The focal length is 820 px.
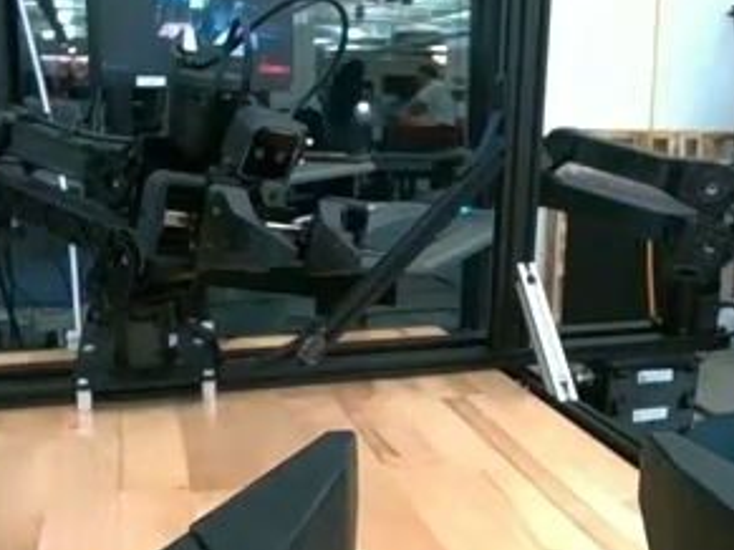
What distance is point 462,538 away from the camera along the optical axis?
45.0 cm

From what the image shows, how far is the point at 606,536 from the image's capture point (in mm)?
465

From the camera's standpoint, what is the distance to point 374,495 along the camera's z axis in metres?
0.484

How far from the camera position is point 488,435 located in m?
0.586

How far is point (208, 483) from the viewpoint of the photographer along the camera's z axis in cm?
48.2

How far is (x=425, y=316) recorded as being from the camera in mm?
813
